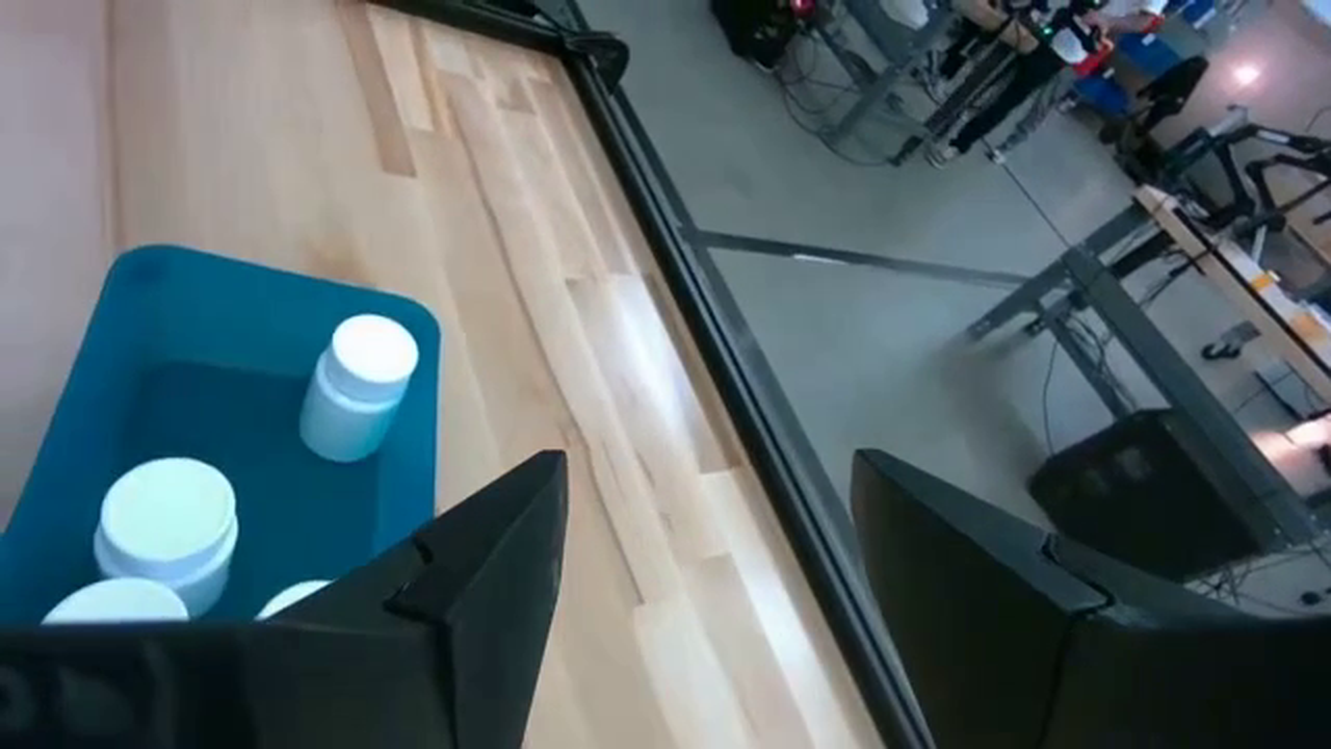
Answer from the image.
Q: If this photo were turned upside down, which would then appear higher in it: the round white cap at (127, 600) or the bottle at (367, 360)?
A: The round white cap.
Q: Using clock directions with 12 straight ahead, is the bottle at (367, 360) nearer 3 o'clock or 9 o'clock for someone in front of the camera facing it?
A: 3 o'clock.
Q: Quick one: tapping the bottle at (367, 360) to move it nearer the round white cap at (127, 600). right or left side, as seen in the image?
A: Right.
